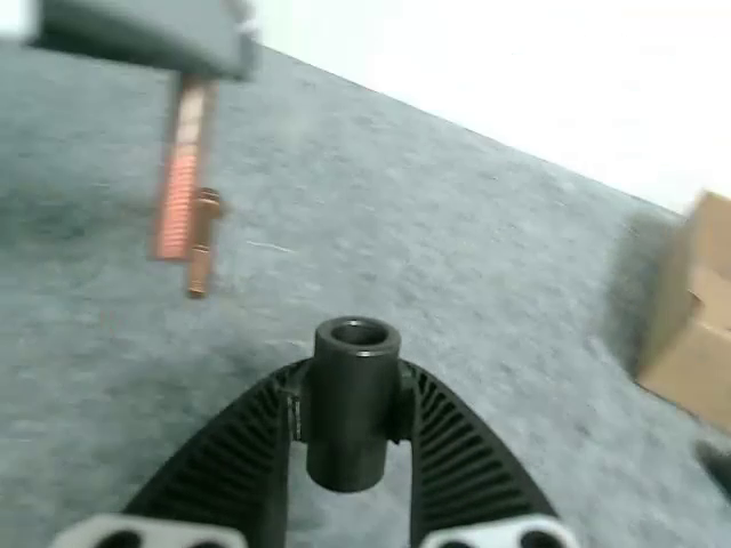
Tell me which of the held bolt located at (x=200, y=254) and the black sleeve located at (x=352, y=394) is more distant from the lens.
the held bolt
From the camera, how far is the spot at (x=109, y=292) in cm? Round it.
24 centimetres
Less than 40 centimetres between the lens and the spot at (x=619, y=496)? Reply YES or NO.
YES
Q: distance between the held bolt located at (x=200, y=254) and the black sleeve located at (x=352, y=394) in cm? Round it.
18 centimetres
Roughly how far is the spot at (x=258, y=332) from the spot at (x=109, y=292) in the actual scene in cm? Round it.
7 centimetres
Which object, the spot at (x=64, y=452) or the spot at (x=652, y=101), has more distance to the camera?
the spot at (x=652, y=101)
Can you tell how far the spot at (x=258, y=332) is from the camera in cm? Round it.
24 centimetres
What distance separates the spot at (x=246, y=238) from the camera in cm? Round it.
29 centimetres
